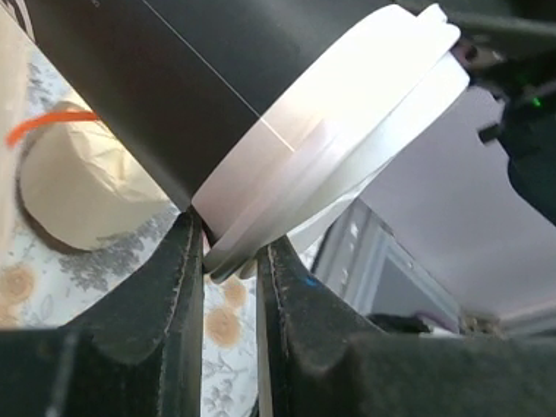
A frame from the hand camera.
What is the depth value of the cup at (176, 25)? 0.114 metres.
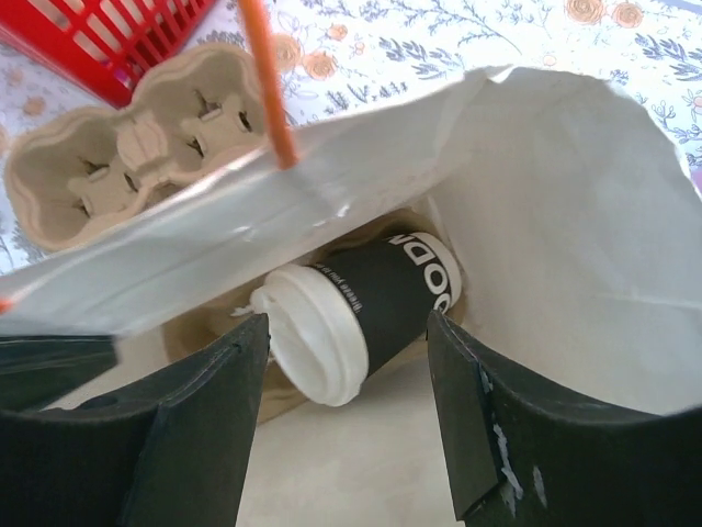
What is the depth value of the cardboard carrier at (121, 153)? 0.326 metres.
